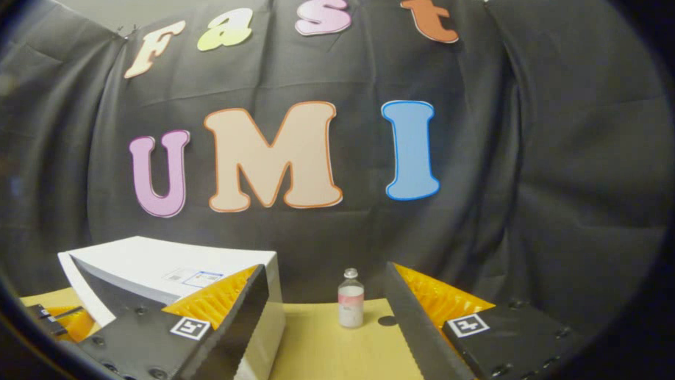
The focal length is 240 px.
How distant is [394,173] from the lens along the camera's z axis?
0.609 meters

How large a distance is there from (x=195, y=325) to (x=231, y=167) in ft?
1.898

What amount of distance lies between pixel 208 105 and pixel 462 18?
3.295ft

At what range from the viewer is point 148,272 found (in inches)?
10.48

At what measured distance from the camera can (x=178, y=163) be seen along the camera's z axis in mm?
580

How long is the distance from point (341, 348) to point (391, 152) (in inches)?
21.54

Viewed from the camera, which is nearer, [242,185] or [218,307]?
[218,307]

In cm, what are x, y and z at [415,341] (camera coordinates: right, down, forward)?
(3.8, 8.3, 8.7)

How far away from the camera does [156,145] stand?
0.580m

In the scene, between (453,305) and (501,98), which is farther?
(501,98)

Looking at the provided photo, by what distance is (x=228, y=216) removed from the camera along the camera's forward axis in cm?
59.3

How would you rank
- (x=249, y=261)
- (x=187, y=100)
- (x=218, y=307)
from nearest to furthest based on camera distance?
(x=218, y=307)
(x=249, y=261)
(x=187, y=100)

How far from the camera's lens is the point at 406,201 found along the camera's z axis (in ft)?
2.029

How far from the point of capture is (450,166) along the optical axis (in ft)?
2.053

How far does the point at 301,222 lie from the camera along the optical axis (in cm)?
59.8

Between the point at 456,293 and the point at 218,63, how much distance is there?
83.5 cm

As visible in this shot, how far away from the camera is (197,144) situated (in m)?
0.581

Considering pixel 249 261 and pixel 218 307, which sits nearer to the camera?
pixel 218 307

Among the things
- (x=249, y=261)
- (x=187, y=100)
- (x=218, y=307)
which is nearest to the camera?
(x=218, y=307)

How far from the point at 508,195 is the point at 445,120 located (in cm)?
38.2

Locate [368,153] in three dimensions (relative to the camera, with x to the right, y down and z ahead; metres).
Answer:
(0.079, -0.106, 0.601)

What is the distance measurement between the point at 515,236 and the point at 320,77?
0.914 metres

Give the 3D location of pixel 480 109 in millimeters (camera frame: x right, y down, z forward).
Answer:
(461, -278, 614)
